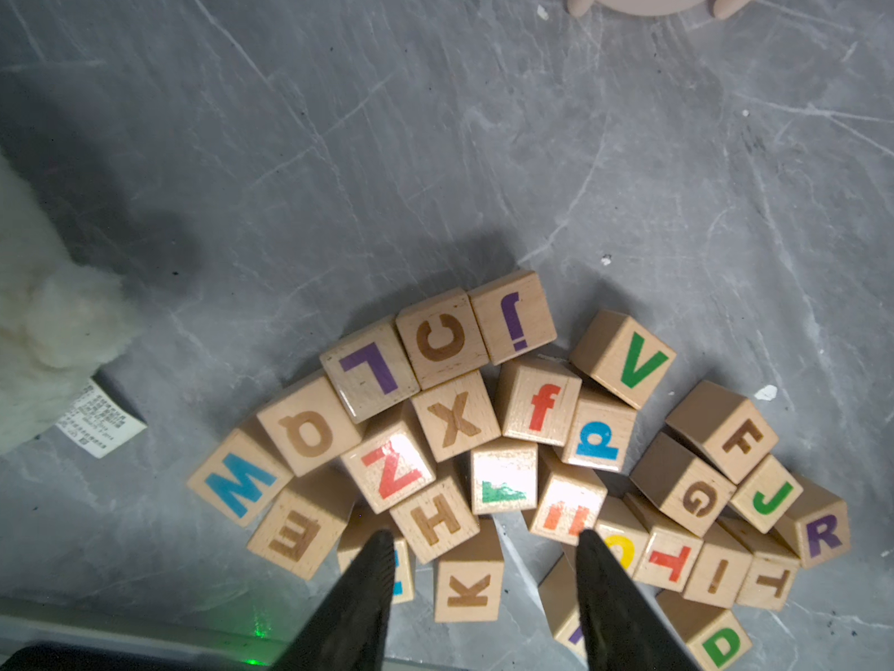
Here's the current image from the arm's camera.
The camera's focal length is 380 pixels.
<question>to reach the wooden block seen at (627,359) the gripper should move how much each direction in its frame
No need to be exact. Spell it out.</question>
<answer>Right: fifty-eight millimetres / up: six millimetres / forward: seventy-seven millimetres.</answer>
